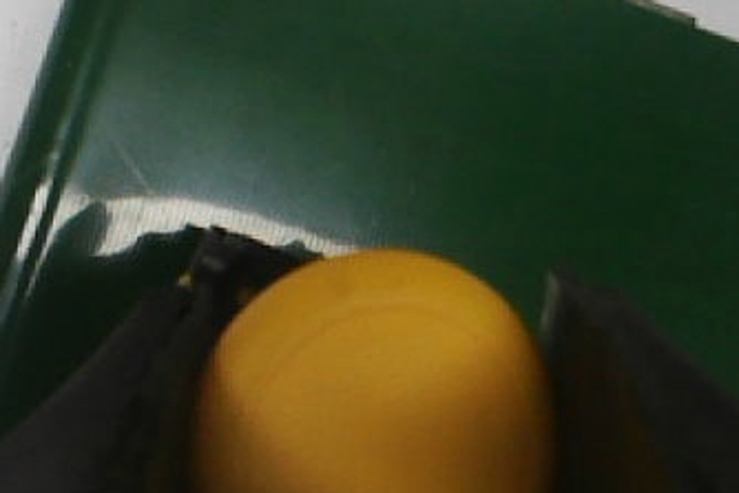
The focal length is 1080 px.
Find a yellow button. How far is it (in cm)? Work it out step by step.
Location: (375, 414)
Opposite edges: (193, 452), (552, 452)
Span in pixels = 552 − 193 = 359 px
Physical span ≈ 3.7 cm
Distance = focal length × physical span ÷ span in pixels = 1080 × 3.7 ÷ 359 = 11.1 cm
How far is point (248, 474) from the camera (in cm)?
10.7
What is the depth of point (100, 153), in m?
0.17
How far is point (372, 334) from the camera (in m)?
0.11
